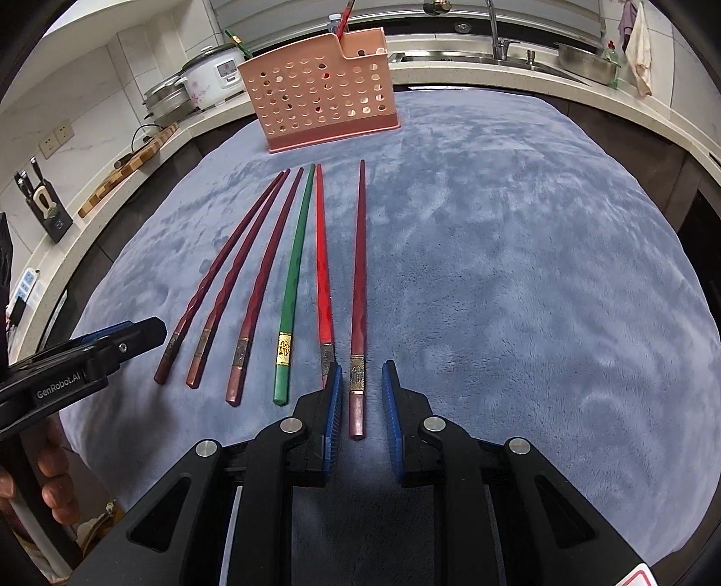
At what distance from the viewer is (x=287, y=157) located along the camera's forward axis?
305mm

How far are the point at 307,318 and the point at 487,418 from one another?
0.109 m

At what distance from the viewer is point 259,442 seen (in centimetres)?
6.6

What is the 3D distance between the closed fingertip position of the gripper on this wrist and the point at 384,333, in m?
0.026

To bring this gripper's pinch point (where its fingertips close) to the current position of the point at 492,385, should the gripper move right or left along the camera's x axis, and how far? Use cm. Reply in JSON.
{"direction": "right", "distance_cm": 5.8}

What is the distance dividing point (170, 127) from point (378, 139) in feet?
2.695

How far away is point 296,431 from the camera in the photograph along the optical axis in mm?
72

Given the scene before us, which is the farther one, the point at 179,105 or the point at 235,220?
the point at 179,105

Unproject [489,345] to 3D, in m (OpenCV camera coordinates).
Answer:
(0.061, 0.021, 0.123)

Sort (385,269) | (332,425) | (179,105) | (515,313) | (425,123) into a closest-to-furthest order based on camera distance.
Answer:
1. (332,425)
2. (515,313)
3. (385,269)
4. (425,123)
5. (179,105)

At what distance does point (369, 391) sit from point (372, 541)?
0.232 feet

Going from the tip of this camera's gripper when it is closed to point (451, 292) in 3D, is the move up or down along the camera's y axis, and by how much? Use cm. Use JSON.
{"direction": "up", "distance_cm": 4.2}

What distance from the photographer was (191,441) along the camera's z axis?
0.407 ft

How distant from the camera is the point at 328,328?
0.147 m

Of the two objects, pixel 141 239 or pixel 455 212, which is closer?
pixel 455 212

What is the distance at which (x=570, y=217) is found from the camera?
0.515ft

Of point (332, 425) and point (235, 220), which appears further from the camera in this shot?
point (235, 220)

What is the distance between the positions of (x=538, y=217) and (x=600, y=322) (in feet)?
0.286

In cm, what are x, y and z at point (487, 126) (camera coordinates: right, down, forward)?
(14.9, -21.0, 25.9)

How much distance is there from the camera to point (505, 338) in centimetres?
12.4

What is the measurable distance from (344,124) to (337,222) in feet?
0.617

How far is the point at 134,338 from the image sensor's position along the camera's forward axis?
0.399 ft

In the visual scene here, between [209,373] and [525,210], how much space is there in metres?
0.239

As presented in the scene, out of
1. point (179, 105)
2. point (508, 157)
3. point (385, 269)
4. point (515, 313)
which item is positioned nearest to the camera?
point (515, 313)

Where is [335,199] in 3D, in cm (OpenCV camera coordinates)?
(-2.2, -8.5, 22.0)

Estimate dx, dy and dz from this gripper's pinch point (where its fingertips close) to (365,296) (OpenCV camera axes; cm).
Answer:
(0.1, -4.0, 2.7)

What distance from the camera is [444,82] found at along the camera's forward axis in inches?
17.16
